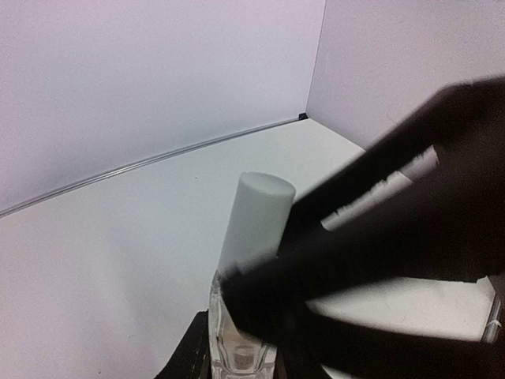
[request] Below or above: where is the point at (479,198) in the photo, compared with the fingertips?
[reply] above
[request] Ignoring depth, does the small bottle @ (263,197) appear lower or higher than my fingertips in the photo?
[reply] higher
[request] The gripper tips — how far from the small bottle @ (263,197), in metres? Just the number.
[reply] 0.057
